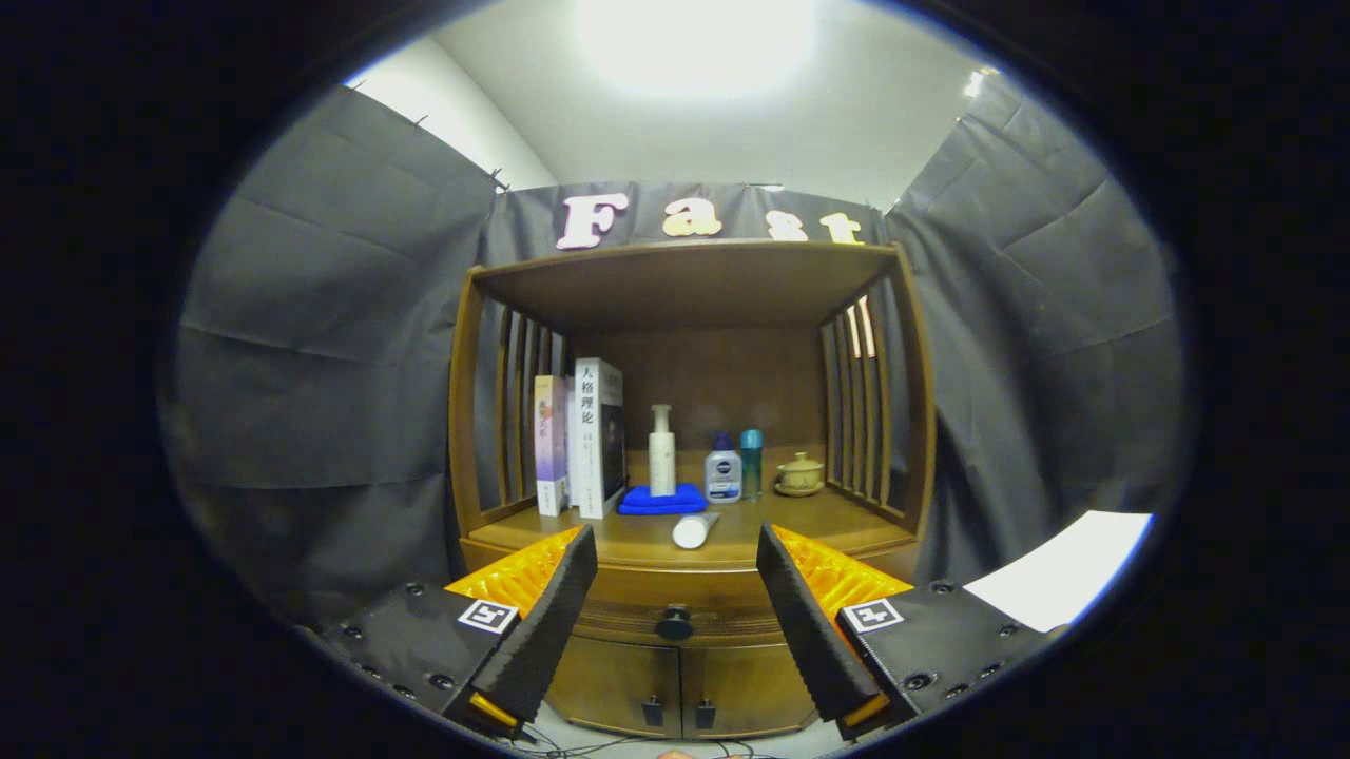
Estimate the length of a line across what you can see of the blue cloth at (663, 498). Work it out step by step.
Physical span ≈ 12.7 cm
Edges: (621, 501), (704, 497)
Span in the image = √((704 − 621)² + (501 − 497)²) = 83 px
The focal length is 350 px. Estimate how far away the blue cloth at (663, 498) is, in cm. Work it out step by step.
Distance from the camera = focal length × physical span / span in the image = 350 × 12.7 / 83 = 53.6 cm
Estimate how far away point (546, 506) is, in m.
0.459
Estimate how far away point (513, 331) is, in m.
0.516
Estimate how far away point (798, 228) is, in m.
1.226
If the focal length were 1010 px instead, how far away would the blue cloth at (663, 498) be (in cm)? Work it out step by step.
Distance from the camera = focal length × physical span / span in the image = 1010 × 12.7 / 83 = 154.5 cm
